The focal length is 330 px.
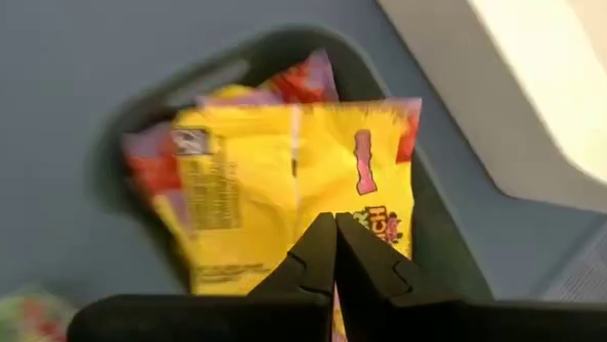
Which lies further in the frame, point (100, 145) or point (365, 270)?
point (100, 145)

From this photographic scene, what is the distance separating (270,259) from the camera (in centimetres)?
11.5

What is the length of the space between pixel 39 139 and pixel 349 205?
0.448ft

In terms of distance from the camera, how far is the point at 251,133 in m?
0.11

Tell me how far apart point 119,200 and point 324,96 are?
0.10 m

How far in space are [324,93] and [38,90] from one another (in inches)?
4.94

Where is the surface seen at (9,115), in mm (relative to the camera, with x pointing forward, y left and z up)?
(143, 126, 24)

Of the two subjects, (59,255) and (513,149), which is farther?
(513,149)

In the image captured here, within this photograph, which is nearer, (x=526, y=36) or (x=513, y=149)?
(x=513, y=149)

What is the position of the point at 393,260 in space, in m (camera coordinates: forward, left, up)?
(0.073, -0.020, -0.020)

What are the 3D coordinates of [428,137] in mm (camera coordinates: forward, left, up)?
(195, -74, 20)

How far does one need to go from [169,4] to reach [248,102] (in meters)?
0.08

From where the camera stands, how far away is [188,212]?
0.11m

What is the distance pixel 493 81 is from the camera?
0.505 ft

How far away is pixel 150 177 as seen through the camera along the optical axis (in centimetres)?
11.5

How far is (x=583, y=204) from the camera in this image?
163mm

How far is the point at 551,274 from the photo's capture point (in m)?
0.21

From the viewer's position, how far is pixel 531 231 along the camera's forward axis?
0.695 feet

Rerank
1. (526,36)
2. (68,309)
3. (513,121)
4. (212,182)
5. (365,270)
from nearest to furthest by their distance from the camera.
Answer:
(365,270)
(212,182)
(68,309)
(513,121)
(526,36)

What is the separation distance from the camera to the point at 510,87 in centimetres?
14.7

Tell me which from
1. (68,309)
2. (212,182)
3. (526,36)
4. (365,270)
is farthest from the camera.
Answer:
(526,36)

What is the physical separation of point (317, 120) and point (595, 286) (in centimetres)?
23.4

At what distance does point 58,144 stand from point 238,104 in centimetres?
9.1
